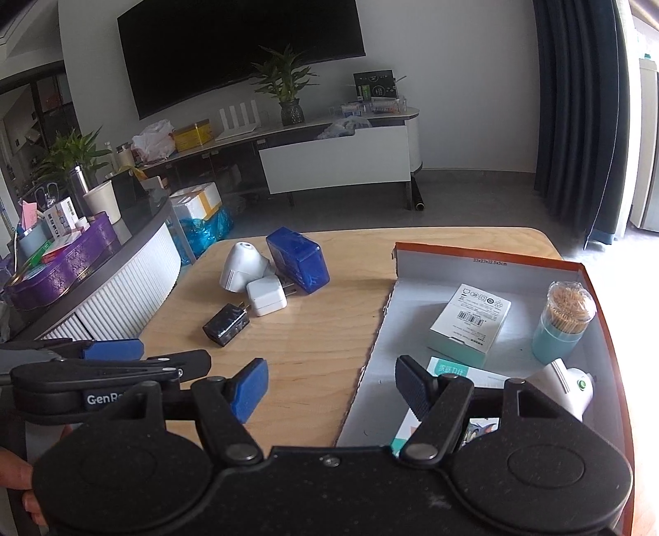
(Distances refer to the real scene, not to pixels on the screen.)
Distance between the point at <137, 83> and the point at <290, 440> please
No need to be exact. Tell me briefly.
Roughly 201 centimeters.

the point at <359, 78> further than 70 centimeters from cam
Yes

What distance is the point at <75, 276> from the camera at? No need to be exact. Tell me briefly.
41 centimeters.

Nearer to camera: the point at <290, 440>, or the point at <393, 92>? Answer in a sentence.
The point at <290, 440> is in front.

